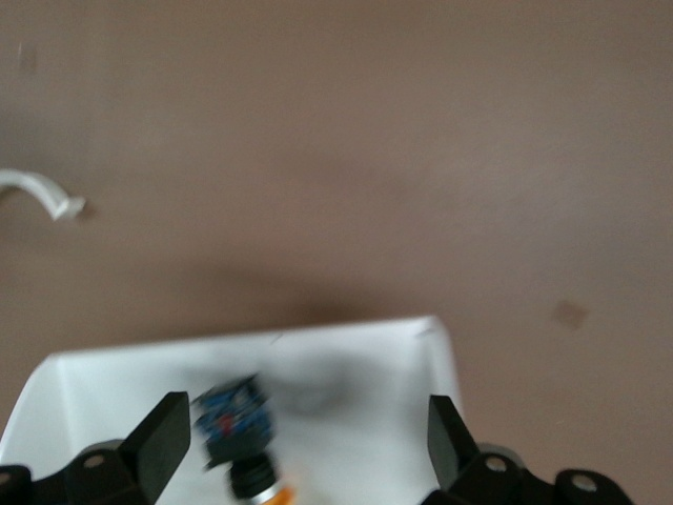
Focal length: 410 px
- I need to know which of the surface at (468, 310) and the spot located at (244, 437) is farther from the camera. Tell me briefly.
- The surface at (468, 310) is further away.
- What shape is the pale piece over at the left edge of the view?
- It is curved like a hook or an arch.
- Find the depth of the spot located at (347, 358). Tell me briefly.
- Roughly 26.7 cm.
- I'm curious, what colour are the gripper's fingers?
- The gripper's fingers are black.
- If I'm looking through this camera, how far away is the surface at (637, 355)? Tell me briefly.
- Roughly 41.6 cm.
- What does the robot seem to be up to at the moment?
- It seems to be picking up or placing an item in a container.
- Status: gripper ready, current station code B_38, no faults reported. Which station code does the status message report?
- Station code B_38.
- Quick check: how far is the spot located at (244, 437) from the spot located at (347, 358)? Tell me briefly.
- The distance is about 7.9 cm.
